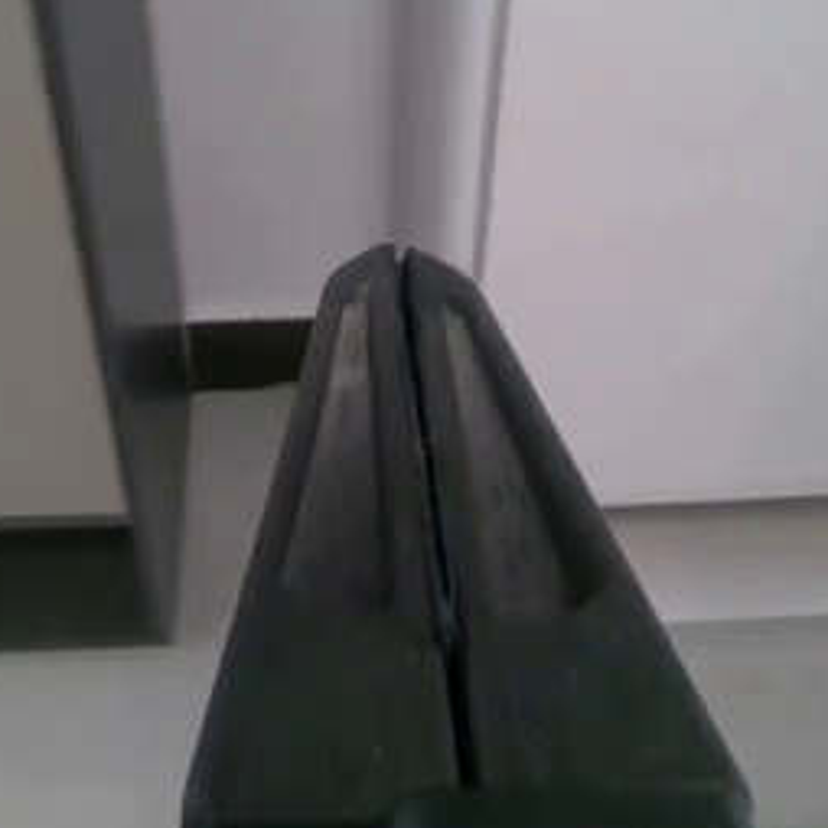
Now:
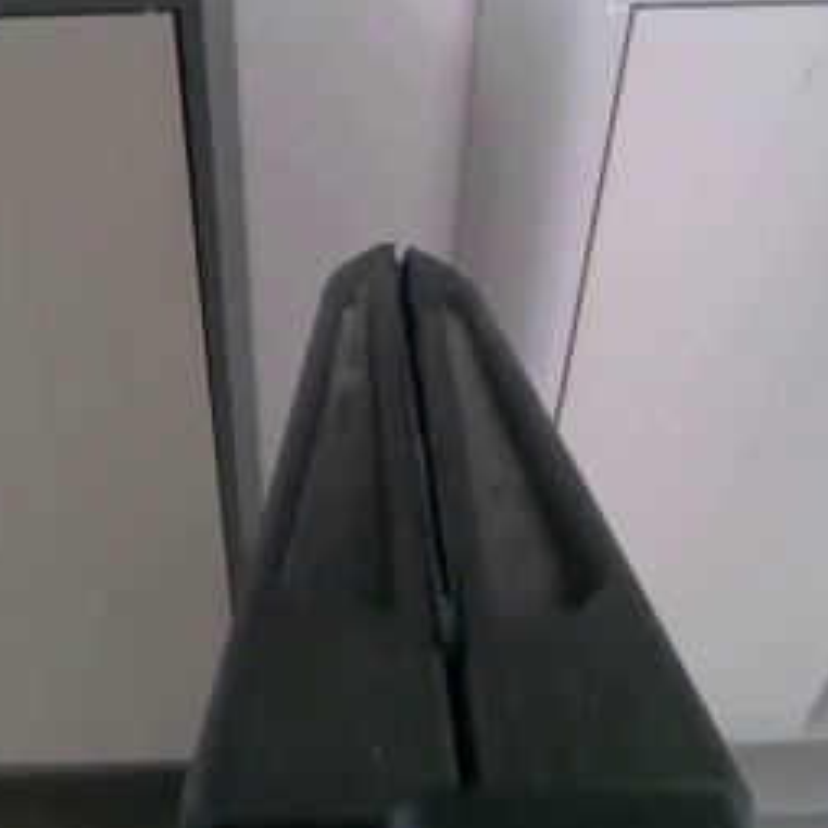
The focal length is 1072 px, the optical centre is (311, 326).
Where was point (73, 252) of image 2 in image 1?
out of view
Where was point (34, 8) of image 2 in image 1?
out of view
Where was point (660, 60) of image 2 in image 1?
out of view
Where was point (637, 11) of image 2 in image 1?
out of view
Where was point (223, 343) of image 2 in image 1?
out of view
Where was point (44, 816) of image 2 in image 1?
out of view
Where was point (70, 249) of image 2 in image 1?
out of view
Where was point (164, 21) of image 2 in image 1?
out of view
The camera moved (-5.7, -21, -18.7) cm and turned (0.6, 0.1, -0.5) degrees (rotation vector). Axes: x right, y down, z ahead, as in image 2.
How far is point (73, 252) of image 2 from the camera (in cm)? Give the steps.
In image 1: out of view, so can't triangulate
Depth ~ 52.4 cm
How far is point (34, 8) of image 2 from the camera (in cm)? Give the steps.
In image 1: out of view, so can't triangulate
Depth ~ 45.3 cm
